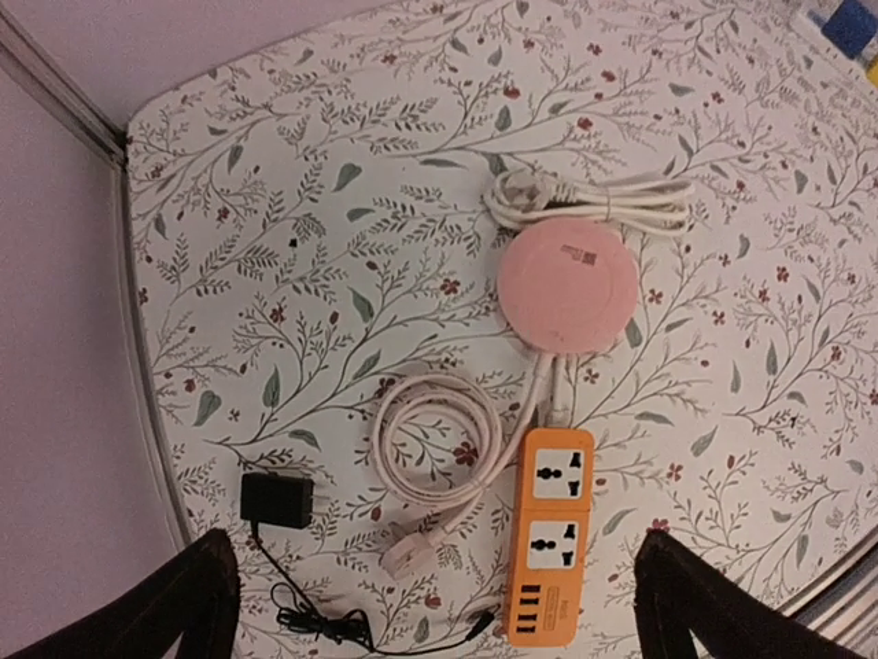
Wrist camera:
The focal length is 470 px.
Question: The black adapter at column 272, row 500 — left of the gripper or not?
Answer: yes

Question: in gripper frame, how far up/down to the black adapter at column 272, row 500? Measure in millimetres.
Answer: It's 155mm down in the gripper's frame.

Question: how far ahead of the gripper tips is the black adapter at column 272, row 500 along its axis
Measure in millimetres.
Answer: Close to 160mm.

